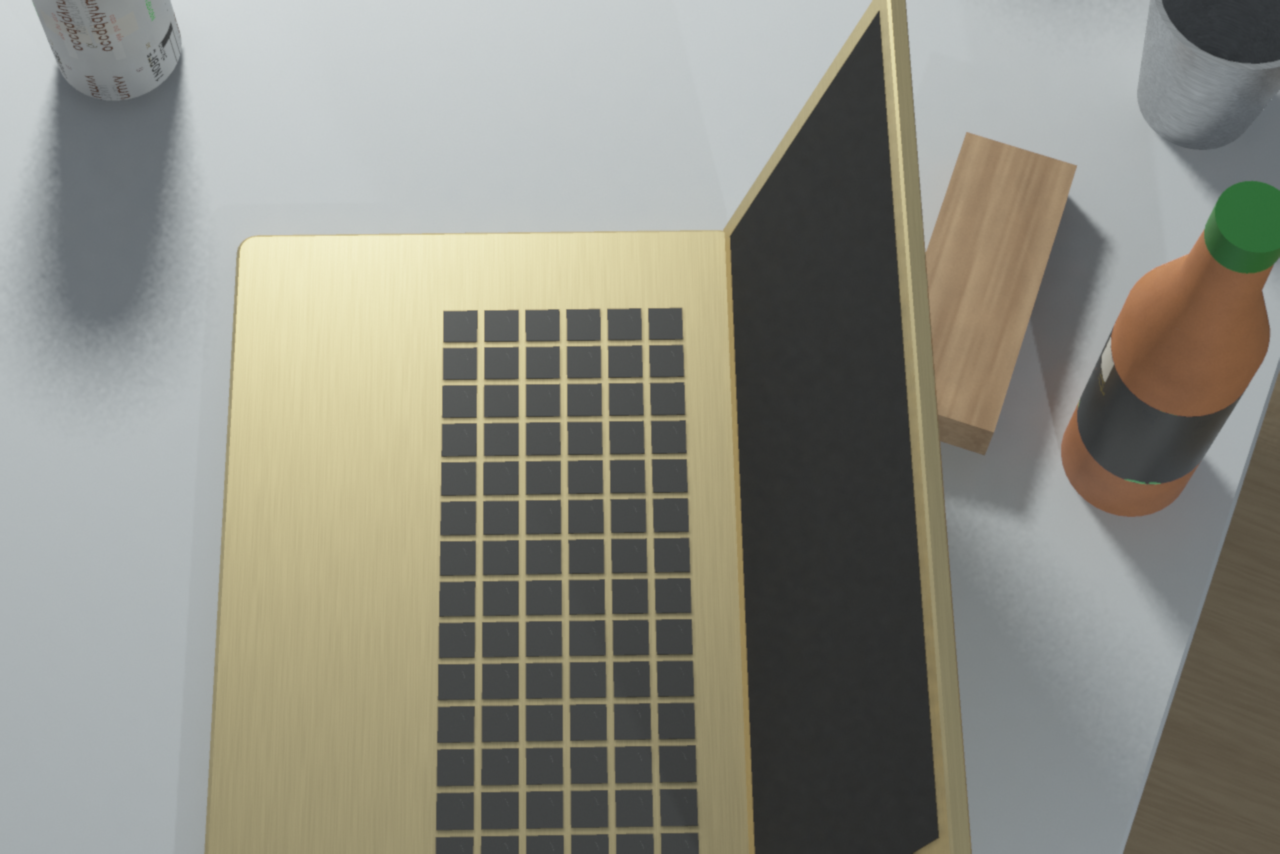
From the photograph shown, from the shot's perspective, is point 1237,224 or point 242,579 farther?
point 242,579

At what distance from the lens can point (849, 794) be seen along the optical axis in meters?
0.869

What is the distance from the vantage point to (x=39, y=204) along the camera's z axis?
111.0cm

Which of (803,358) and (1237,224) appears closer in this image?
(1237,224)

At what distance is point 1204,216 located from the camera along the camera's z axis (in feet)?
3.663

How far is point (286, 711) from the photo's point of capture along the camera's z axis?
1001 millimetres

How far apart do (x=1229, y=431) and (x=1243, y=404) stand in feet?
0.052

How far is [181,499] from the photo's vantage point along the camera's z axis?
3.451 feet

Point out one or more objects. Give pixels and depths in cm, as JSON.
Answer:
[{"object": "bottle", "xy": [1177, 361], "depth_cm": 91.9}, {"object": "laptop", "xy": [599, 525], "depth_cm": 103.6}]

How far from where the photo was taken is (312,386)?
3.483ft

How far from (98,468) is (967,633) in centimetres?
40.0

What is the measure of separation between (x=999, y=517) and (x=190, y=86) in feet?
1.457

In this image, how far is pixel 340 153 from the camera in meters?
1.123

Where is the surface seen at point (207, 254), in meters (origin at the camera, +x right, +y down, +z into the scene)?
(-0.205, -0.082, 1.101)

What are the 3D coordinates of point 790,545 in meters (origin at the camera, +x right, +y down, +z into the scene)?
(0.062, 0.049, 0.961)

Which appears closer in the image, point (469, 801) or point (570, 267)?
point (469, 801)

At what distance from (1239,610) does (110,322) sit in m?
1.019

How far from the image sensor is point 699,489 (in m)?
1.044
